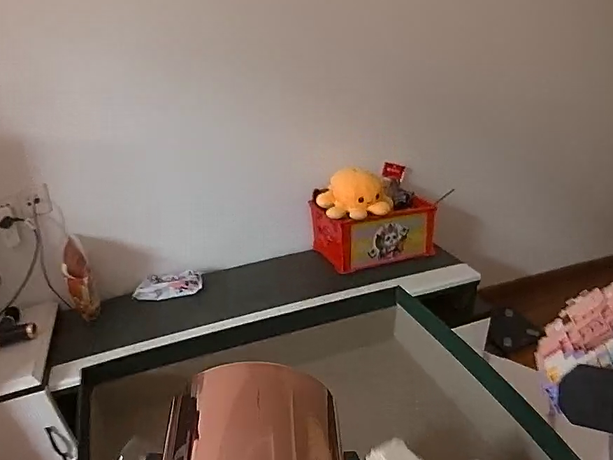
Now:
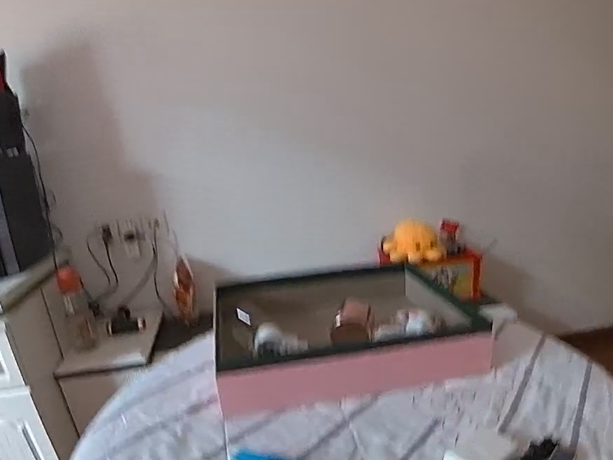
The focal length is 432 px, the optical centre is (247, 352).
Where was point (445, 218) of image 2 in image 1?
[388, 161]
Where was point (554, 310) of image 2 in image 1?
[509, 256]
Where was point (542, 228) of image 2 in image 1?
[496, 168]
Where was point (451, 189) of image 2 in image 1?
[395, 126]
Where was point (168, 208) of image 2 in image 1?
[49, 179]
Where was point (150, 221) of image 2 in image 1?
[29, 199]
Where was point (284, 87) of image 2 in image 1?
[185, 14]
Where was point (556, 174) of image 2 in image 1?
[512, 109]
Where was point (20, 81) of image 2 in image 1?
out of view
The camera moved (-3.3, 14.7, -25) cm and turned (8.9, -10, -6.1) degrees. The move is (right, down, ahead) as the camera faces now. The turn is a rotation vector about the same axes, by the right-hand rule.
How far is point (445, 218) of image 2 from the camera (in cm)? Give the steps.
Same point in image 1: (388, 161)
Lens distortion: too large to triangulate
Estimated depth ≈ 145.0 cm
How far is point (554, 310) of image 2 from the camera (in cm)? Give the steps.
Same point in image 1: (509, 256)
Lens distortion: too large to triangulate
Estimated depth ≈ 163.9 cm
